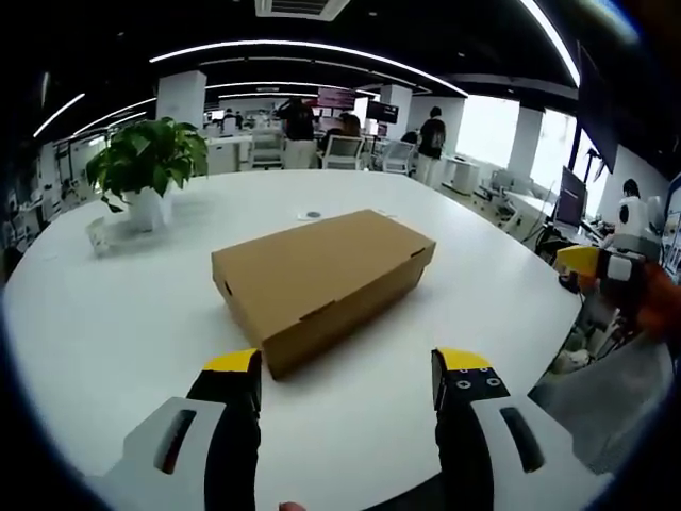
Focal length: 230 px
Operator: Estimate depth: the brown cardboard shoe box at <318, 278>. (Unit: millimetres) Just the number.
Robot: 243
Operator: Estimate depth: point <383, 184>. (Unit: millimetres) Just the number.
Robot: 985
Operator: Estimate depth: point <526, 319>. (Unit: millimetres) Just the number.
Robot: 327
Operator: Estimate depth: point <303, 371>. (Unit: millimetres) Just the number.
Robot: 231
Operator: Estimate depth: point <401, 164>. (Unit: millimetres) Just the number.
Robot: 3277
